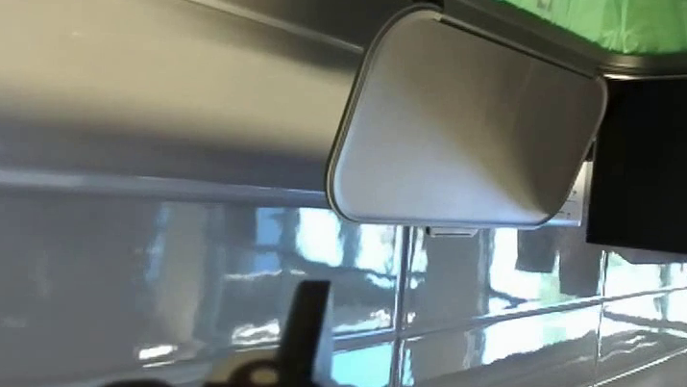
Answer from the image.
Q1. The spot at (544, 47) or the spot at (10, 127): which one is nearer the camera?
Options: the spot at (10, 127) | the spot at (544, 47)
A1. the spot at (10, 127)

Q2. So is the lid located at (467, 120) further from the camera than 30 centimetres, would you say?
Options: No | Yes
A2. Yes

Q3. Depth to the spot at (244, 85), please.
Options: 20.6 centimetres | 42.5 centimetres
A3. 42.5 centimetres

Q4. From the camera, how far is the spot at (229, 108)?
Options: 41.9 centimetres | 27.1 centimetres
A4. 41.9 centimetres

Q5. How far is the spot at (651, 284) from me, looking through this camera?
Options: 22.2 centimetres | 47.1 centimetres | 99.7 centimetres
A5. 99.7 centimetres

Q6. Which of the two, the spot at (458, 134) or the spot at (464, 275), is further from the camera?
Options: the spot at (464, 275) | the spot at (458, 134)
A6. the spot at (464, 275)

